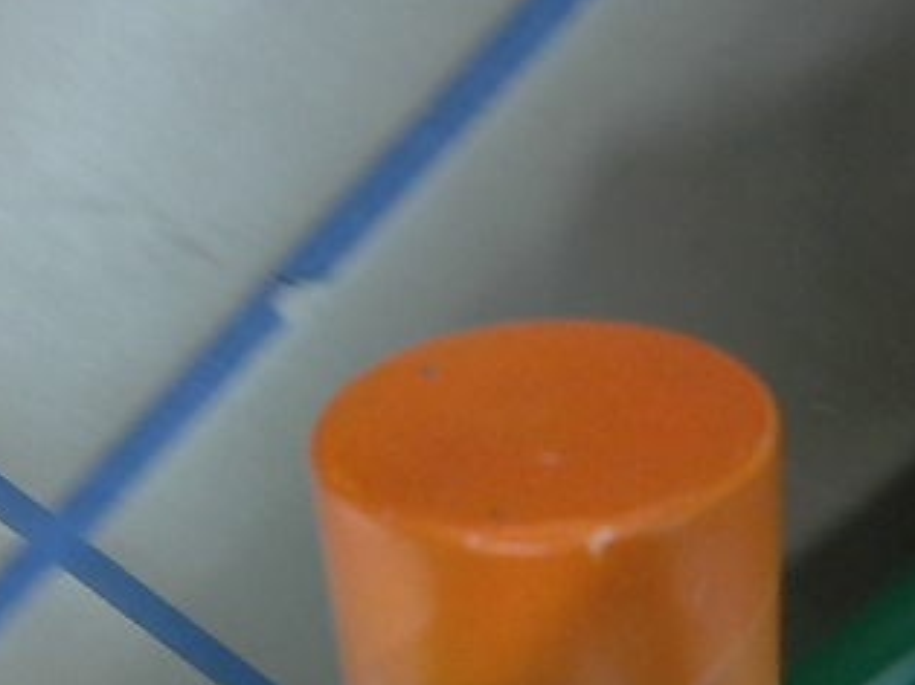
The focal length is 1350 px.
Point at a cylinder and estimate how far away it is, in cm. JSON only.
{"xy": [550, 491], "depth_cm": 11.5}
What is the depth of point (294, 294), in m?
0.288
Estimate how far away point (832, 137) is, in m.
0.268
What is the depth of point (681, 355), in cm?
13.6
